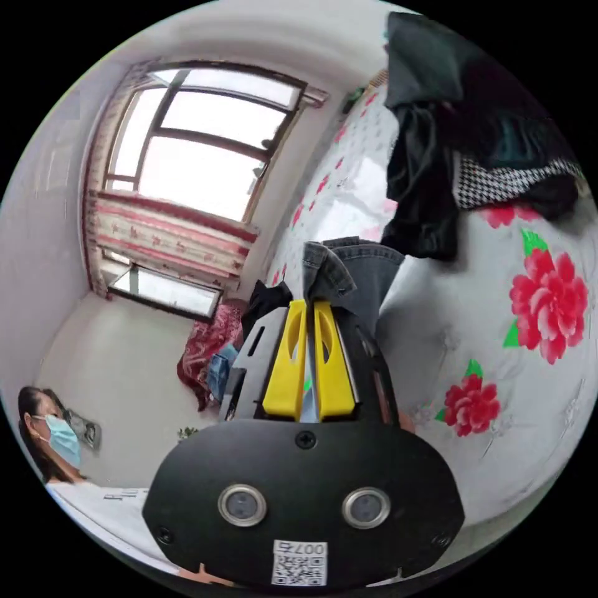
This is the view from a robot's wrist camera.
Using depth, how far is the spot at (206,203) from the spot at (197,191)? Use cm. Estimated: 17.3 centimeters.
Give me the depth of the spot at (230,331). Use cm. About 175.5 centimeters.
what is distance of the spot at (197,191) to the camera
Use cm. Its depth is about 144.4 centimeters.
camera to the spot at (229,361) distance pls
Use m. Approximately 0.940 meters.
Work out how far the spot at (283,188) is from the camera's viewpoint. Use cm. Depth: 137.9 centimeters.
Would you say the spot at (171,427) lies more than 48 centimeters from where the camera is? yes
